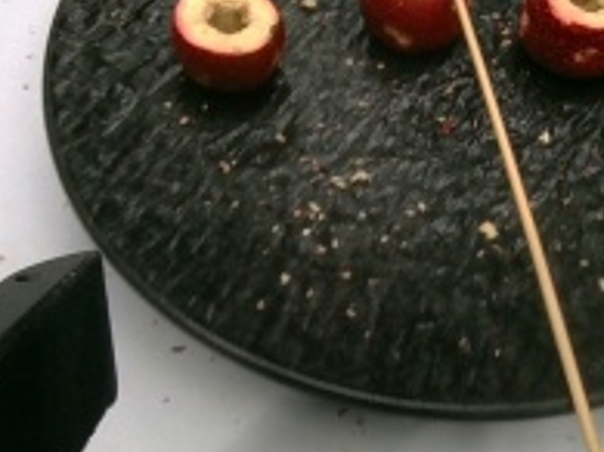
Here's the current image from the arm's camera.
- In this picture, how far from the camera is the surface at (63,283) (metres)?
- Looks like 0.084 m.
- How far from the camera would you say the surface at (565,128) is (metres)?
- The camera is 0.178 m from the surface at (565,128).
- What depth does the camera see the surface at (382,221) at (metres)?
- Roughly 0.164 m from the viewpoint.
